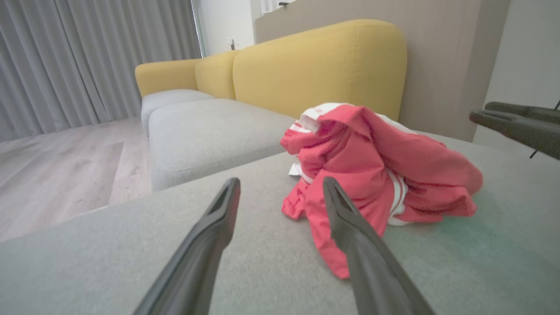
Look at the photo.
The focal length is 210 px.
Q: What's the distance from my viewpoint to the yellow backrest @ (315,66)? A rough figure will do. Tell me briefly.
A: Estimated at 0.78 metres.
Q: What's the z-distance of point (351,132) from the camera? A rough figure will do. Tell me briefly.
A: Maybe 0.18 metres.
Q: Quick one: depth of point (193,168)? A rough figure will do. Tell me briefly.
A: Depth: 0.55 metres.
